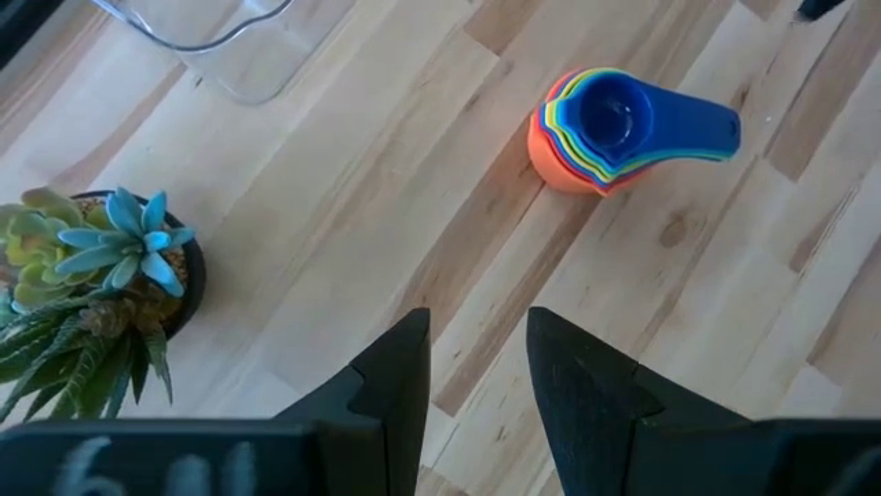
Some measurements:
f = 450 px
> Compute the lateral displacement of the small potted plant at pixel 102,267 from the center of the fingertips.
193 mm to the left.
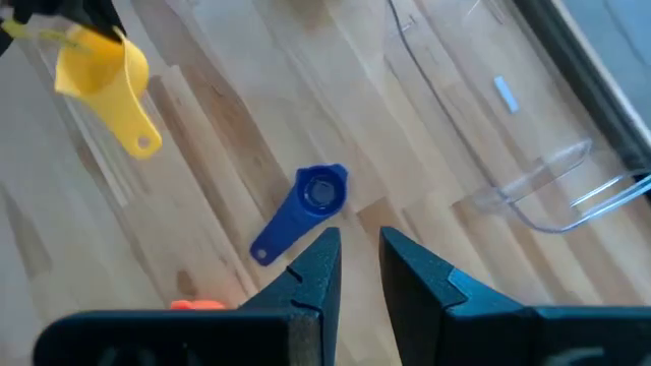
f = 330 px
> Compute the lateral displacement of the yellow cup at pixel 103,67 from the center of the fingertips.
209 mm to the left.
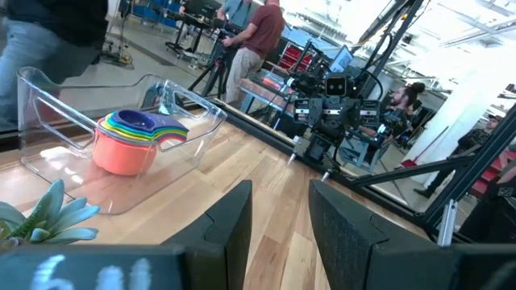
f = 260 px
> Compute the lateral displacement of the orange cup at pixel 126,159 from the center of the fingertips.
187 mm to the left.
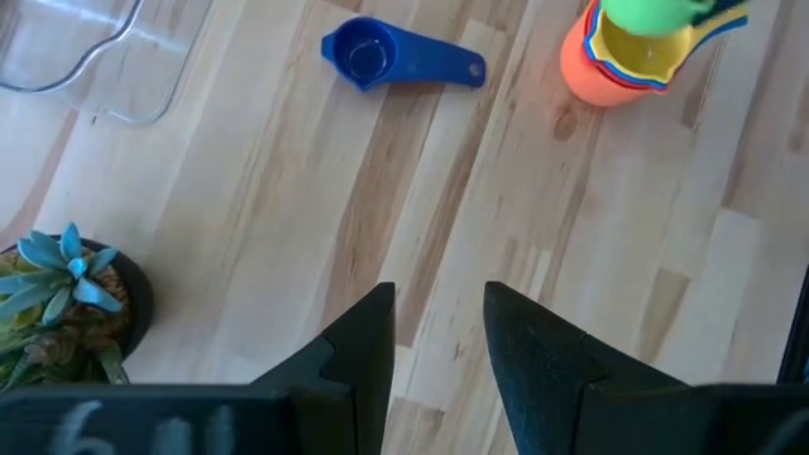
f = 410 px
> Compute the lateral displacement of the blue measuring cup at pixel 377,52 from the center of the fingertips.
36 mm to the left.
